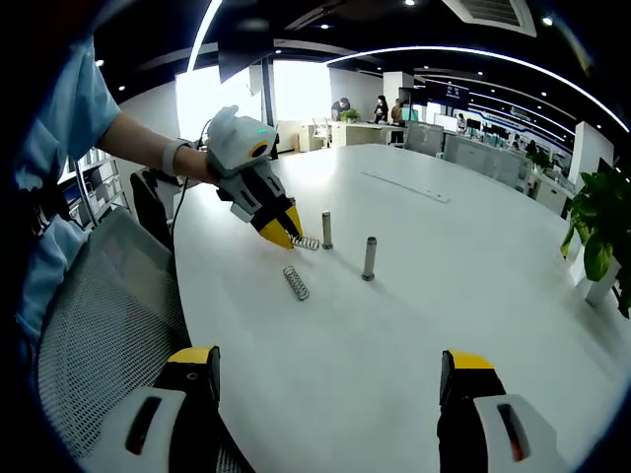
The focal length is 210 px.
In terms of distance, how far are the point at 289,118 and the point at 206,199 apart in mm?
4632

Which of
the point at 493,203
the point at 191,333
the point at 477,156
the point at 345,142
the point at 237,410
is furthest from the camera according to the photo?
the point at 345,142

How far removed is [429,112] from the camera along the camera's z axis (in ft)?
9.71

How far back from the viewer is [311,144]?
4.29 metres

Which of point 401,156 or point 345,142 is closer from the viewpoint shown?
point 401,156

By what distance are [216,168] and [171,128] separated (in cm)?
449.2

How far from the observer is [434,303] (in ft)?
0.75

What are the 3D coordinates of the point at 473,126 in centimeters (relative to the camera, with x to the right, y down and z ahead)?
(314.1, -265.9, 298.9)

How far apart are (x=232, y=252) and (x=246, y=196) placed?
4.72 inches

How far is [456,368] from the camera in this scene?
0.256 feet

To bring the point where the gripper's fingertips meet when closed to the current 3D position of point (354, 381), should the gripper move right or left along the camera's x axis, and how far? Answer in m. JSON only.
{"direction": "right", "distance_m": 0.023}

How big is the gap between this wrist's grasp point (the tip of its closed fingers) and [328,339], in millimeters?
81

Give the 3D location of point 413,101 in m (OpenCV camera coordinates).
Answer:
(1.535, -2.627, 2.694)

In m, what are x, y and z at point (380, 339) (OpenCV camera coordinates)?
(0.057, 0.090, 0.198)

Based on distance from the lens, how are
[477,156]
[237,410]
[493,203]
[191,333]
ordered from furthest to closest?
[477,156] → [493,203] → [191,333] → [237,410]

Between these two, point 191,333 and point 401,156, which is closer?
point 191,333

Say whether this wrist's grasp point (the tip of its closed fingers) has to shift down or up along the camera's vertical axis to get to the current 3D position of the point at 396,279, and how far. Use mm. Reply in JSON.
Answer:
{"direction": "up", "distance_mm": 26}

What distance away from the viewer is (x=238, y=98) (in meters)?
3.12

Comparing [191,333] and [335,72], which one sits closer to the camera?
[191,333]

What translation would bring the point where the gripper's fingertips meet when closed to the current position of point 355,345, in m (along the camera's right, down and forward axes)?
(0.026, 0.032, 0.069)

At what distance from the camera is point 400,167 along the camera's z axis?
712mm

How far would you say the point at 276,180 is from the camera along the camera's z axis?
11.13 inches

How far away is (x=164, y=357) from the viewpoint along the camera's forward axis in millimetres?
165

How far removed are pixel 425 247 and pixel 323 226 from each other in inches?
6.67

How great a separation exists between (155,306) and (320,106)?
5.39 metres

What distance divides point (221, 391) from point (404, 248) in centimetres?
31.4

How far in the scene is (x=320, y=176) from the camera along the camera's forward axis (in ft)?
2.01
